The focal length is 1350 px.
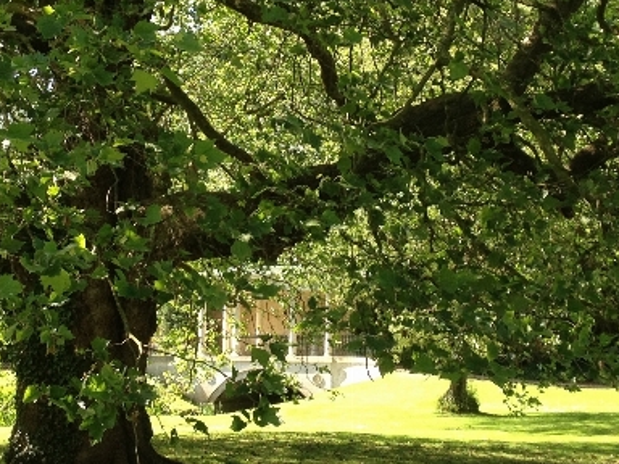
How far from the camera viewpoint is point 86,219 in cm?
692

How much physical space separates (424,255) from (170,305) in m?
5.05

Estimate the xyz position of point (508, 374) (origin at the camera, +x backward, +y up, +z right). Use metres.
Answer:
(-6.90, -0.72, 1.01)

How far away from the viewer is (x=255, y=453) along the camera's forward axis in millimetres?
20905

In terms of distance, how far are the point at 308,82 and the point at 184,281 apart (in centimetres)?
573

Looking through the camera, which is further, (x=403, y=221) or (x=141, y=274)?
(x=403, y=221)

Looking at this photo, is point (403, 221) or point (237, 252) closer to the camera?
point (237, 252)

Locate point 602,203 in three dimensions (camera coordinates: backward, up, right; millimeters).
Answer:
(-8586, 181, 1856)

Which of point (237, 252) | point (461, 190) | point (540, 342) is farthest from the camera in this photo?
point (461, 190)

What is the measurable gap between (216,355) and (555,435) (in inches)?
666

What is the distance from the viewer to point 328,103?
1091 cm

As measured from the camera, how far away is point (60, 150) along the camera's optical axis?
20.1 feet

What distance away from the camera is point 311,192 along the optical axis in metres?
8.51

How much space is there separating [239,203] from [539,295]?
1915mm

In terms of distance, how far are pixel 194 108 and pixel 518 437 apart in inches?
599

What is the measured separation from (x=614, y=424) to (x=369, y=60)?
16.7m

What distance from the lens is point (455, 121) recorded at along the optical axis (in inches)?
442

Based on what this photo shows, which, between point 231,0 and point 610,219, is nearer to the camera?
point 610,219

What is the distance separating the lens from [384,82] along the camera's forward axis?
1022 centimetres

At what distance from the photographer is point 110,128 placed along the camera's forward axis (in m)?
7.30

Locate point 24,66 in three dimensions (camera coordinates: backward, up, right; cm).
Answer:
(-588, 72, -125)

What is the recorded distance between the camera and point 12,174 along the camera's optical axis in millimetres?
6617

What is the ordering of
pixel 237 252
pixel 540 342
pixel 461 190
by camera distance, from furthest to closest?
pixel 461 190 > pixel 540 342 > pixel 237 252
